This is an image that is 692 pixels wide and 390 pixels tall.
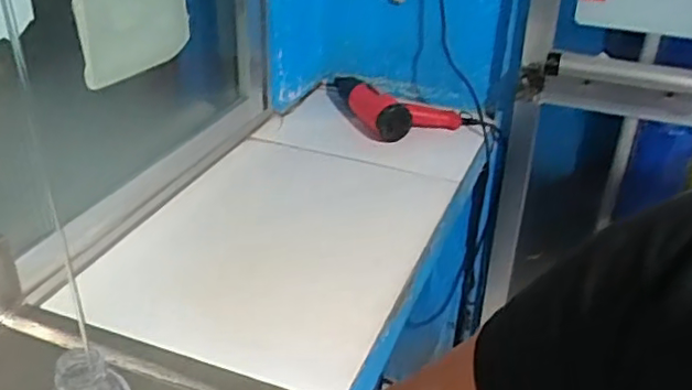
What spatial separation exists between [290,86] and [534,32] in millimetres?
490

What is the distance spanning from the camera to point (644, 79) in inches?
50.34

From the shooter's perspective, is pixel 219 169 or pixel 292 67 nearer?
pixel 219 169

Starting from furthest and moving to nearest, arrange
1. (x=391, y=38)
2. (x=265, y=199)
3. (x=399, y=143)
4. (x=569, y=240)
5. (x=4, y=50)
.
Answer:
(x=569, y=240) > (x=391, y=38) > (x=399, y=143) > (x=265, y=199) > (x=4, y=50)

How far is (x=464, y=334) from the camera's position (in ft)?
5.397

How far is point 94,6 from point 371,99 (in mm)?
573

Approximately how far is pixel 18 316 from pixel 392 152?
0.705 metres

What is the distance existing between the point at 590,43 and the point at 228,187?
714mm

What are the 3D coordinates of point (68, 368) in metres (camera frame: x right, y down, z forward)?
(-0.189, 0.119, 0.464)

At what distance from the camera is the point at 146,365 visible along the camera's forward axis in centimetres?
72.0

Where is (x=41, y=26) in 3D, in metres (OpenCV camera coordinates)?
(-0.357, -0.197, 0.796)

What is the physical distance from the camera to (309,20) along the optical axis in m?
1.356

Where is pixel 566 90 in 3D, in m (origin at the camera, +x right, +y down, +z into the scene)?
(0.411, -0.194, 1.265)

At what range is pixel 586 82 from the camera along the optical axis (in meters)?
1.263

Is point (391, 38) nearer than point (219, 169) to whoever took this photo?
No

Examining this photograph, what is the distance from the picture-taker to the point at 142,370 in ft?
2.333

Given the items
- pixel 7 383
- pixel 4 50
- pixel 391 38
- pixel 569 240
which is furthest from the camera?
pixel 569 240

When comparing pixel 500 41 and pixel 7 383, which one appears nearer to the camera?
pixel 7 383

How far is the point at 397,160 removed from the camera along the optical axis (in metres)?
1.251

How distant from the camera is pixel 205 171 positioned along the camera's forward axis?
113.9cm

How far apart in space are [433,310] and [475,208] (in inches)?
11.07

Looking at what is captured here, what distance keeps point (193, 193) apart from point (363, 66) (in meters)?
0.518

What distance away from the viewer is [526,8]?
1247 millimetres
